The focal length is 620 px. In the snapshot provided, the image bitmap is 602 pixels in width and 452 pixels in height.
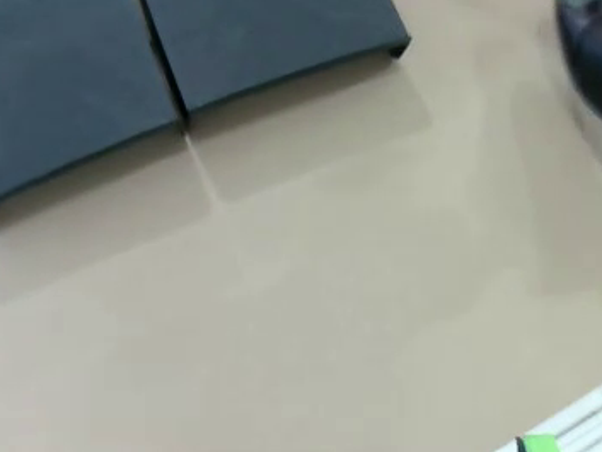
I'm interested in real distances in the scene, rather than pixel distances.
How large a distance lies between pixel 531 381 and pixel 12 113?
505 millimetres

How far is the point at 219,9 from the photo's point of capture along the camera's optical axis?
529mm

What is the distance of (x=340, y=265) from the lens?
53.3 centimetres

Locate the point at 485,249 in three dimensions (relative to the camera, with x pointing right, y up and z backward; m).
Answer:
(0.165, -0.020, -0.541)

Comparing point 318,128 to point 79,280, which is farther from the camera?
point 318,128

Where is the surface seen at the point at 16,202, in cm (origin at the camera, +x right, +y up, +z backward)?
(-26.9, 2.7, -54.6)

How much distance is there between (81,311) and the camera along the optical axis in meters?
0.51

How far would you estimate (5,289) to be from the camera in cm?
51.7

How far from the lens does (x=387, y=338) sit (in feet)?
1.68

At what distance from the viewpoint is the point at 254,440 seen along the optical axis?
1.567ft

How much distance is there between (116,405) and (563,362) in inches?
15.29

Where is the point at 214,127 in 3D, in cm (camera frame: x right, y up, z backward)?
(-8.2, 9.4, -57.8)

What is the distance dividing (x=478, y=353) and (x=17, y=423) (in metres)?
0.40

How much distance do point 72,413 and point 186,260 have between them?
0.16 meters

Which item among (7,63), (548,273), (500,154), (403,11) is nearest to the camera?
(7,63)

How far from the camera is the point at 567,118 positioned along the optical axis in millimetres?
595

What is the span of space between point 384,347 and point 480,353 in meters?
0.08

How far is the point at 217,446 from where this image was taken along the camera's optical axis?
0.47m

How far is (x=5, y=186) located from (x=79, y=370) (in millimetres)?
168

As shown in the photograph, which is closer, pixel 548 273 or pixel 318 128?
pixel 548 273

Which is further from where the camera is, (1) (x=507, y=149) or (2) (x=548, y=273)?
(1) (x=507, y=149)

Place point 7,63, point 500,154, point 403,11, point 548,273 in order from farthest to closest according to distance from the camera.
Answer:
point 403,11, point 500,154, point 548,273, point 7,63

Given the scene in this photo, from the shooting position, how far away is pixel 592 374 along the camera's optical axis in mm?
501
